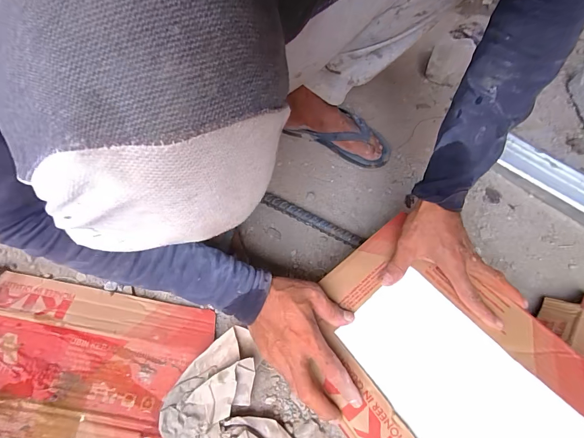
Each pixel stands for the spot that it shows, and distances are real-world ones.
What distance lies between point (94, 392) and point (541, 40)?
25.78 inches

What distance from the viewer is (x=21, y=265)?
48.9 centimetres

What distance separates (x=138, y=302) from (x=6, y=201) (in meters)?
0.278

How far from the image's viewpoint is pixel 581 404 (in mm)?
341

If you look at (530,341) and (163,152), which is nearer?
(163,152)

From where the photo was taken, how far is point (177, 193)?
0.127 m

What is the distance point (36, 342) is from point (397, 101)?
0.827 m

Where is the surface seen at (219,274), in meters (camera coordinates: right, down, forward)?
(-0.081, 0.062, 0.354)

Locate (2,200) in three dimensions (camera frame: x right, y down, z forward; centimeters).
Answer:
(-21.7, -1.4, 23.9)

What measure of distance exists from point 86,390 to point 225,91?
476mm

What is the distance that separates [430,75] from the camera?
827mm

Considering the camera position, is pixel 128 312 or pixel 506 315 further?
pixel 128 312

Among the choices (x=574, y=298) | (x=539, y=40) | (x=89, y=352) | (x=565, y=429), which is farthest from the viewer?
(x=574, y=298)

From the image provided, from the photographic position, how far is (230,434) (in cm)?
39.7

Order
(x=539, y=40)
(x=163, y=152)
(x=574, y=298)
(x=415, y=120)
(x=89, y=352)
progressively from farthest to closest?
(x=415, y=120) > (x=574, y=298) > (x=89, y=352) > (x=539, y=40) > (x=163, y=152)

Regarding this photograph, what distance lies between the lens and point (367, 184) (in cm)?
63.8

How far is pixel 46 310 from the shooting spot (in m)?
0.458

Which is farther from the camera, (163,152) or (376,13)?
(376,13)

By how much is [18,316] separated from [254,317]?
354 mm

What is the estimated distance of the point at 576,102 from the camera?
84.3cm

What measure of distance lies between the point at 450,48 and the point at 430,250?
2.131ft

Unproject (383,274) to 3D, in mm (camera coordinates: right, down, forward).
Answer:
(120, 73, 415)

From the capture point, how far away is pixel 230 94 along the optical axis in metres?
0.116
